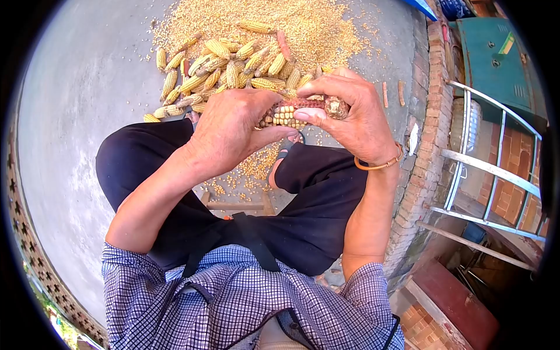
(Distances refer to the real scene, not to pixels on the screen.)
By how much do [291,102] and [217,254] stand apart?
0.30 meters

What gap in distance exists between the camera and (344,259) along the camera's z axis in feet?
1.04

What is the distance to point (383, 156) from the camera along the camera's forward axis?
0.596ft

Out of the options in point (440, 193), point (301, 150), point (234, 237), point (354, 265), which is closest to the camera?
point (354, 265)

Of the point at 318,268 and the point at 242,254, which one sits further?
the point at 318,268

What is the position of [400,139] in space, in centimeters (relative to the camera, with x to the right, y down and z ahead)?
(66.9, -18.8, 83.4)

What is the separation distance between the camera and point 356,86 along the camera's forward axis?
15.6 cm

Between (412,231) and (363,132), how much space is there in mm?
1228

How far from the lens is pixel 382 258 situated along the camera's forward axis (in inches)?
11.03

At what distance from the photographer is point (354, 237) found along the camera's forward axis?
0.28 metres

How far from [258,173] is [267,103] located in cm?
57.0

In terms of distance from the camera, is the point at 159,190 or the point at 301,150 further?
the point at 301,150

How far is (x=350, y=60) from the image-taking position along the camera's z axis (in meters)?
0.65

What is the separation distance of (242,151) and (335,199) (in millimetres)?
222

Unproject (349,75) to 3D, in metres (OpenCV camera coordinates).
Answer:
(0.085, -0.121, 0.188)

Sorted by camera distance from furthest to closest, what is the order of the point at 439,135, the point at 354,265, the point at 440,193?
the point at 440,193 → the point at 439,135 → the point at 354,265

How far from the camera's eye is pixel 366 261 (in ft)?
0.90

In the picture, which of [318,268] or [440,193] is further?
[440,193]

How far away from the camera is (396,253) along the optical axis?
1.00 meters

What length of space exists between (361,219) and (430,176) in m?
0.99

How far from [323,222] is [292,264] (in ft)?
0.38

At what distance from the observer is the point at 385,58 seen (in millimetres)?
674

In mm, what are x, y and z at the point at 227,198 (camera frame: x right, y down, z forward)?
(-226, 110, 741)
